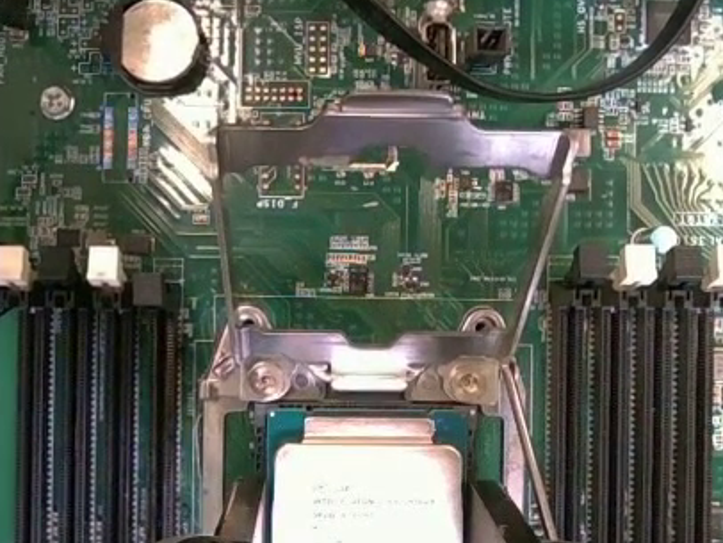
Please identify which of the cpu @ (369, 540) and the socket @ (212, 451) is nearest the camera. Use a full sentence.
Of the cpu @ (369, 540) and the socket @ (212, 451), the lower depth value goes to the cpu.

Camera-to-point at (348, 191) range? Tell me briefly.
The depth of the point at (348, 191) is 16.8 centimeters.

Compute the norm of the vector from the cpu @ (369, 540) to the socket @ (212, 451). Use a full sentence.
The cpu @ (369, 540) and the socket @ (212, 451) sit about 4.5 centimeters from each other.

